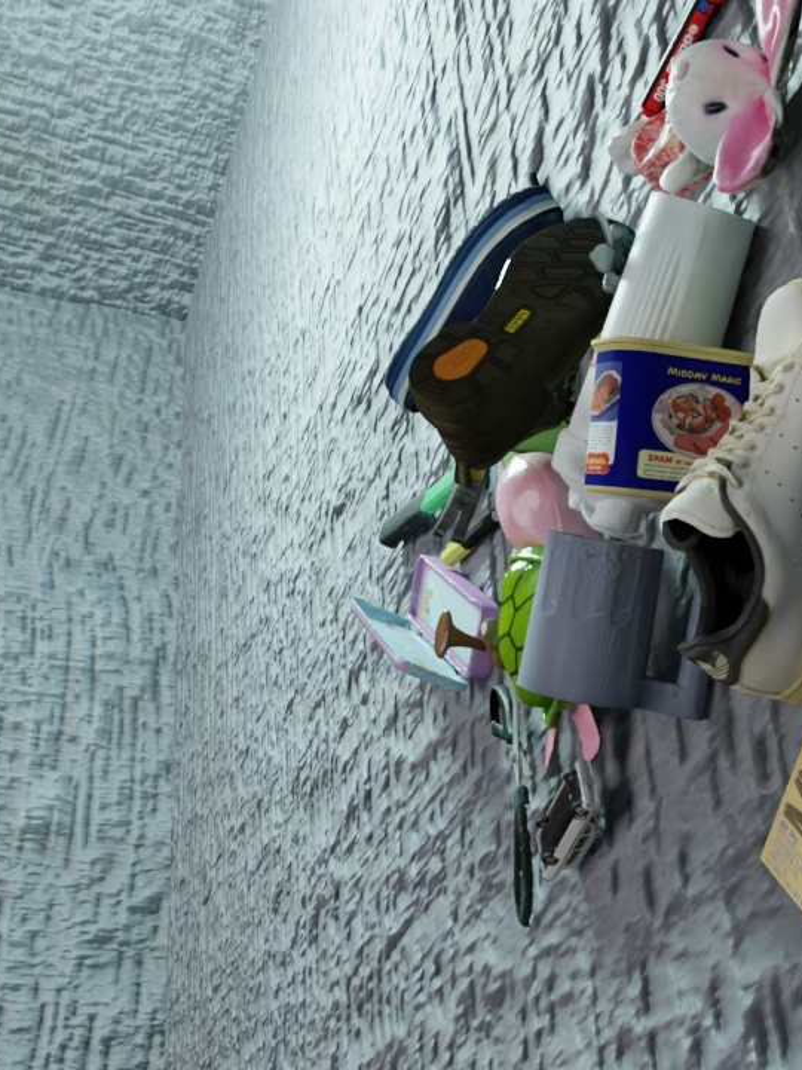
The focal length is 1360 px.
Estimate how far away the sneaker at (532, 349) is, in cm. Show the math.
Opposite edges: (631, 233), (439, 434)
Real span across the line of sight ≈ 20.8 cm
Span in the image = √((631 − 439)² + (434 − 233)²) = 278 px
Depth = focal length × real span ÷ span in the image = 1360 × 20.8 ÷ 278 = 101.8 cm
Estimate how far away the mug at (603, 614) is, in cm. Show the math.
Opposite edges: (522, 653), (712, 686)
Real span across the line of sight ≈ 12.5 cm
Span in the image = √((712 − 522)² + (686 − 653)²) = 193 px
Depth = focal length × real span ÷ span in the image = 1360 × 12.5 ÷ 193 = 88.1 cm
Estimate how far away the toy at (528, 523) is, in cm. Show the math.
Opposite edges: (502, 465), (600, 742)
Real span across the line of sight ≈ 21.8 cm
Span in the image = √((600 − 502)² + (742 − 465)²) = 294 px
Depth = focal length × real span ÷ span in the image = 1360 × 21.8 ÷ 294 = 100.8 cm
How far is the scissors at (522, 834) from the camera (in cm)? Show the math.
Opposite edges: (499, 684), (531, 924)
Real span across the line of sight ≈ 19.8 cm
Span in the image = √((531 − 499)² + (924 − 684)²) = 242 px
Depth = focal length × real span ÷ span in the image = 1360 × 19.8 ÷ 242 = 111.3 cm
